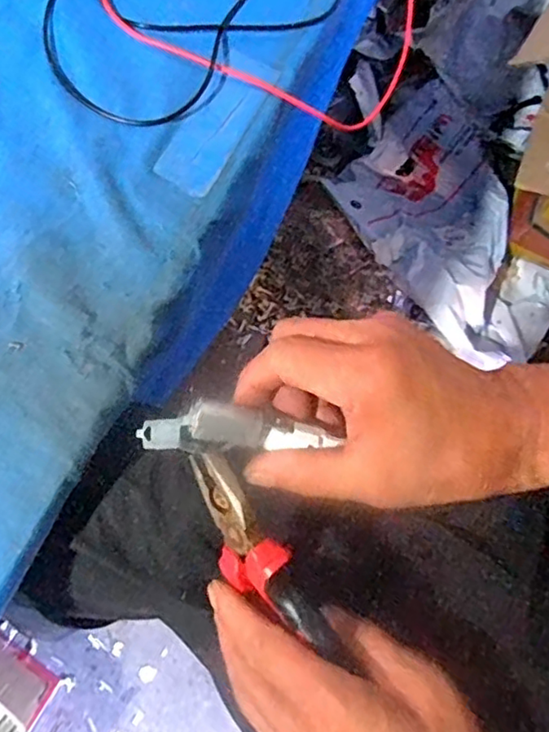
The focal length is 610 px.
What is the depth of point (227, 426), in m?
0.298
